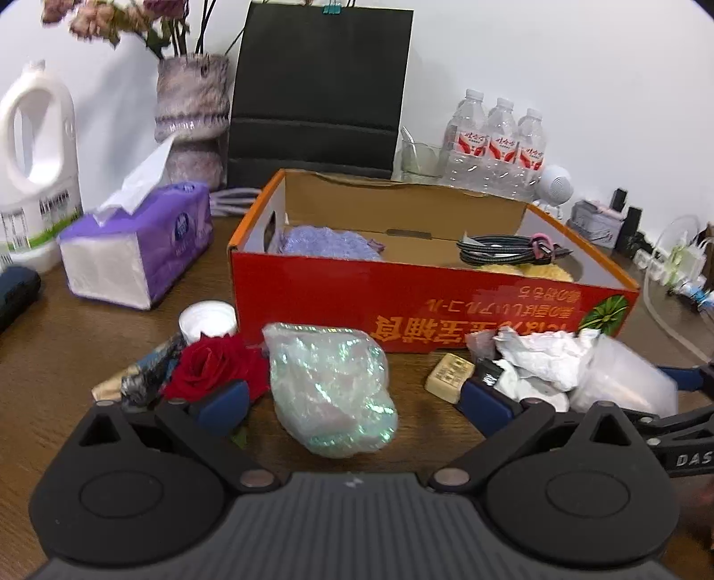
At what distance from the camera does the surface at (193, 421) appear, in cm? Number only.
7.9

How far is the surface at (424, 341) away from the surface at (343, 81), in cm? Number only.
38.9

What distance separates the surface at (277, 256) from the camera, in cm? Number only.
17.2

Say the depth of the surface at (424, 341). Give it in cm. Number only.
21.6

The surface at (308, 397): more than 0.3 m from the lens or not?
No.

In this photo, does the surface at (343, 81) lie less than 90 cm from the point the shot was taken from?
Yes.

